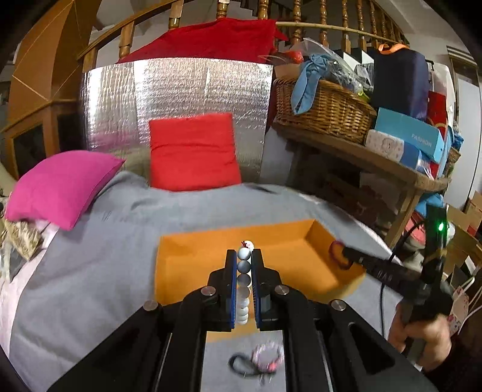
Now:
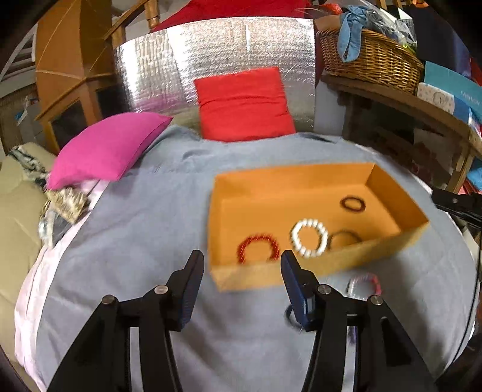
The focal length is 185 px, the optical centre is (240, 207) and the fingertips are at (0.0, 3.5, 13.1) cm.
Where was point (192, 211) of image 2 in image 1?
[140, 265]
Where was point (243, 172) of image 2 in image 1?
[187, 234]
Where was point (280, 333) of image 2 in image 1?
[224, 379]
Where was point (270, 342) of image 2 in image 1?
[216, 386]
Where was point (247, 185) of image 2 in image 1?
[190, 244]
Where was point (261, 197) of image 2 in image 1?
[204, 255]
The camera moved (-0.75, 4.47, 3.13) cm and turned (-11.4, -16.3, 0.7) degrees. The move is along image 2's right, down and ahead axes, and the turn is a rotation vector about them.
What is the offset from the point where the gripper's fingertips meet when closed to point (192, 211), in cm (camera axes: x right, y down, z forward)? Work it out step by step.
Same point in image 1: (140, 265)
Lens distortion: too large to triangulate
Depth by eye ≈ 36.9 cm
Right of the camera ≈ -9.8 cm
Down from the camera ≈ 0.9 cm
From the fingertips = (right, down, depth) - fingertips = (-9.8, 0.9, 36.9) - (0.0, 3.5, 13.1) = (-9.8, -2.6, 23.8) cm
Between the fingers? no
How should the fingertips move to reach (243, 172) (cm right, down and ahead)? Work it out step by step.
Same point in image 1: (187, 234)
Lens distortion: small
With the camera's turn undone = (187, 234) rotated by (11.4, 16.3, -0.7) degrees = (241, 197)
Disparity in y = 197 - 172 = 25 px
Pixels from centre = 197 - 207 = -10 px
Depth = (focal length · move down - pixels from centre · move ahead) / disparity = (185 · 4.47 - (-10) · 3.13) / 25 = (826.95 - (-31.3)) / 25 = 858.25 / 25 = 34.3 cm
Right of the camera ≈ 0.4 cm
Down from the camera ≈ -6.4 cm
From the fingertips = (right, down, depth) - fingertips = (0.4, -6.4, 34.3) - (0.0, 3.5, 13.1) = (0.4, -9.9, 21.2) cm
Between the fingers? no
